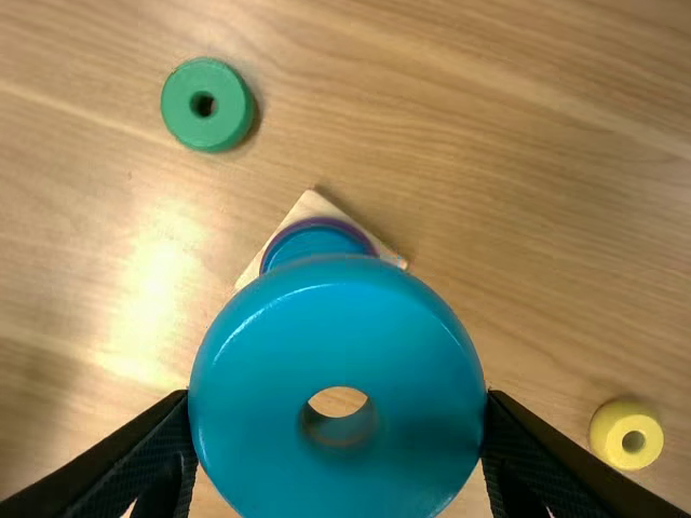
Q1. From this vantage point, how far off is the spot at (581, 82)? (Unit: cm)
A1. Approximately 28.6 cm.

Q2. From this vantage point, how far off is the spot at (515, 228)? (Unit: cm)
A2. Approximately 29.7 cm.

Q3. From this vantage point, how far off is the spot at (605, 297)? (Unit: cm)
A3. Approximately 30.5 cm.

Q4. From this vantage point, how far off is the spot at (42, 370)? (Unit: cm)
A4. Approximately 30.2 cm.

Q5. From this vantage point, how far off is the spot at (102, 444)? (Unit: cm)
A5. Approximately 6.6 cm.

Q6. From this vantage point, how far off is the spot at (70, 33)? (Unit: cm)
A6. Approximately 27.4 cm.

